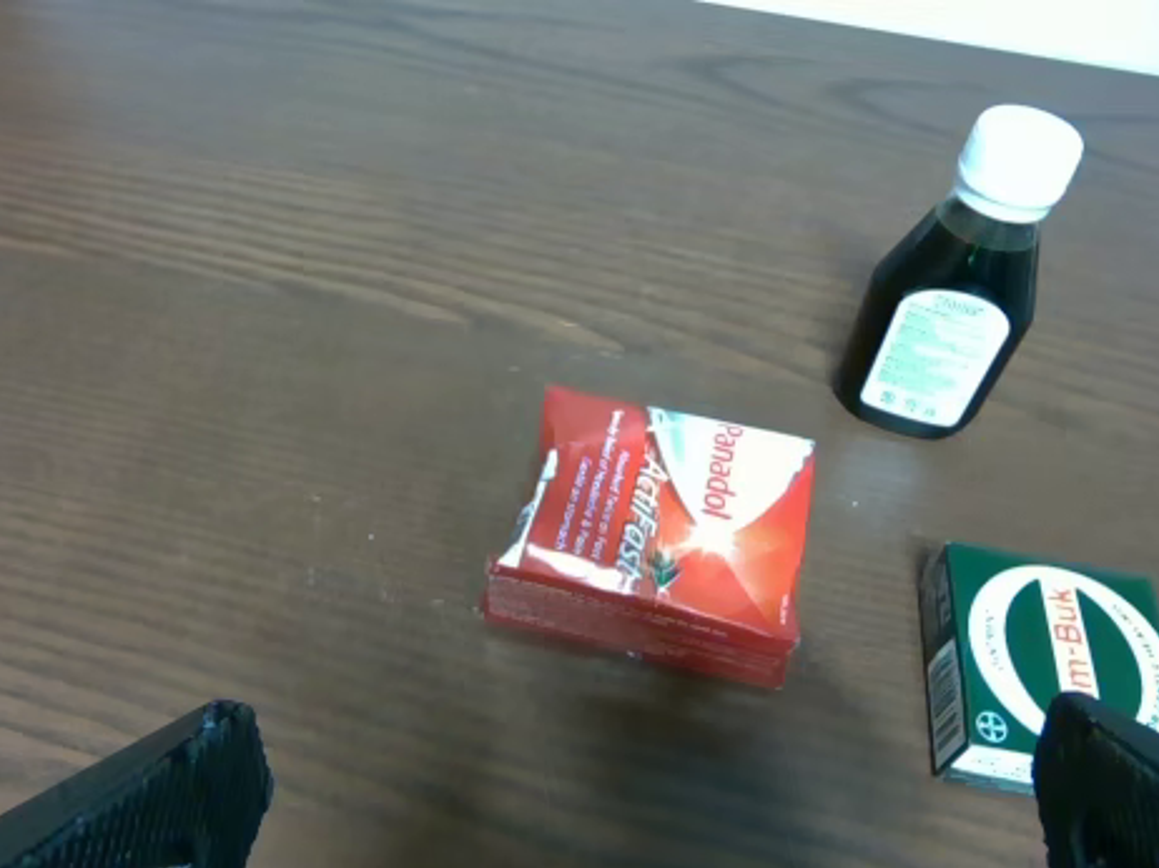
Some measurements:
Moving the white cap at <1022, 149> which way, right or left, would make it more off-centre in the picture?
right

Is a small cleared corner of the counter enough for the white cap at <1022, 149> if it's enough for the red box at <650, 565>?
yes

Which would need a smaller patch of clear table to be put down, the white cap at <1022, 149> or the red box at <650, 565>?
the white cap

